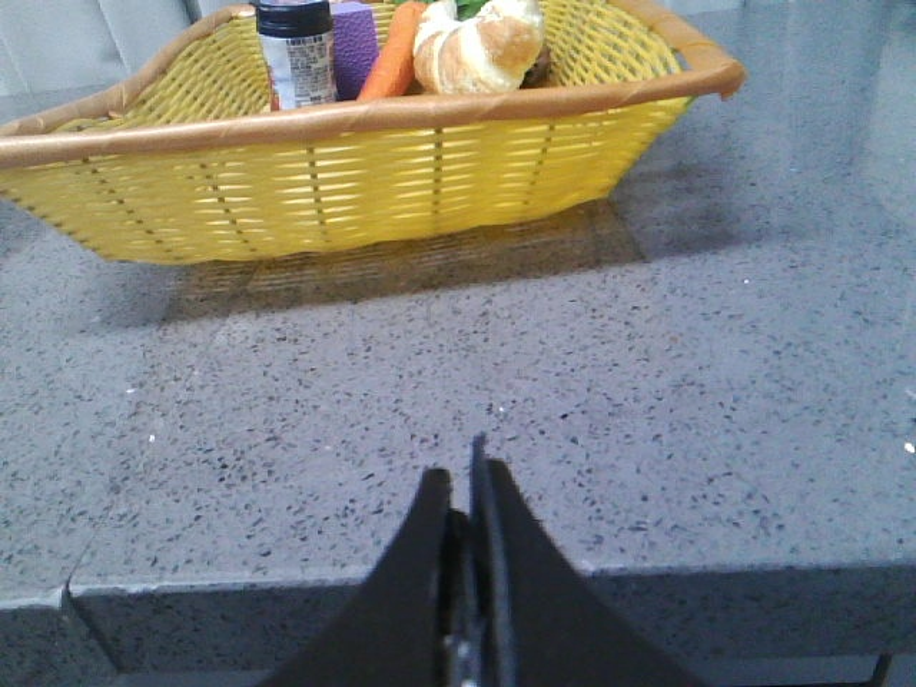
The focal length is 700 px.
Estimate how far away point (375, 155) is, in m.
0.254
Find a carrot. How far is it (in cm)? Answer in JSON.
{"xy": [390, 55], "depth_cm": 49.7}
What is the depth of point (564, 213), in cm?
34.2
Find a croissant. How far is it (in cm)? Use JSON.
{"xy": [480, 49], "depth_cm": 43.8}
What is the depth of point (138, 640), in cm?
19.4
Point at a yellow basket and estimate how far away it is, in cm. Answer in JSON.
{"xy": [357, 178], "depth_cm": 26.2}
